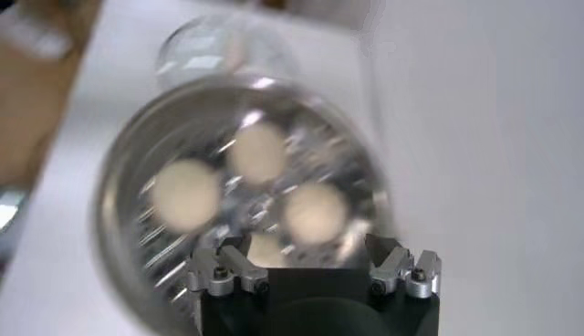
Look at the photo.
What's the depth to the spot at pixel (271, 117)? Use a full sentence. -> Seen from the camera, the spot at pixel (271, 117) lies at a depth of 0.410 m.
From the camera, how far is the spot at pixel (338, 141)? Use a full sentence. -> The spot at pixel (338, 141) has a depth from the camera of 0.386 m.
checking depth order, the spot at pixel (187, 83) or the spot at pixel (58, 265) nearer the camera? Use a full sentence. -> Between the spot at pixel (58, 265) and the spot at pixel (187, 83), the nearer to the camera turns out to be the spot at pixel (187, 83).
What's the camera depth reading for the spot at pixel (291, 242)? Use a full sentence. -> The range from the camera to the spot at pixel (291, 242) is 0.358 m.
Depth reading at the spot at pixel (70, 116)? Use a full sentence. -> The camera is separated from the spot at pixel (70, 116) by 0.490 m.
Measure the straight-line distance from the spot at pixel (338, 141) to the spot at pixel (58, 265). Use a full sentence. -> The direct distance between the spot at pixel (338, 141) and the spot at pixel (58, 265) works out to 0.421 m.
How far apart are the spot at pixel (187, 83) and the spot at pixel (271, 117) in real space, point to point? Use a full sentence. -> Going straight from the spot at pixel (187, 83) to the spot at pixel (271, 117) covers 0.120 m.
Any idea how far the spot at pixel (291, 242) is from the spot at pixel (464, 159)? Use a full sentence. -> The real-world distance between the spot at pixel (291, 242) and the spot at pixel (464, 159) is approximately 0.316 m.
